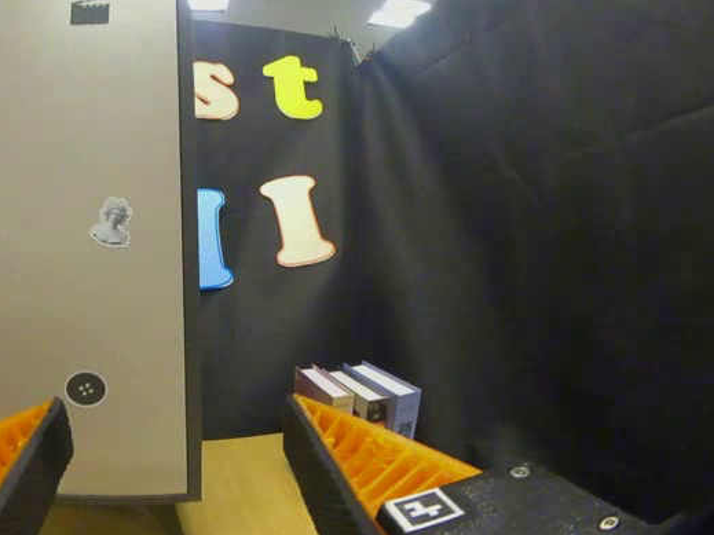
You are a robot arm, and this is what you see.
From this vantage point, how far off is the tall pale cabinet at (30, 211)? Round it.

0.3 m

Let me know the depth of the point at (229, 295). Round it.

1.3 m

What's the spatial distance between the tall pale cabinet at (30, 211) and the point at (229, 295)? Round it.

0.9 m

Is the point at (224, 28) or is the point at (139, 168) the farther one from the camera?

The point at (224, 28)

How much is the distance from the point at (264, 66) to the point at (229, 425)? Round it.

1.4 m

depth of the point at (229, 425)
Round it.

1.3 m

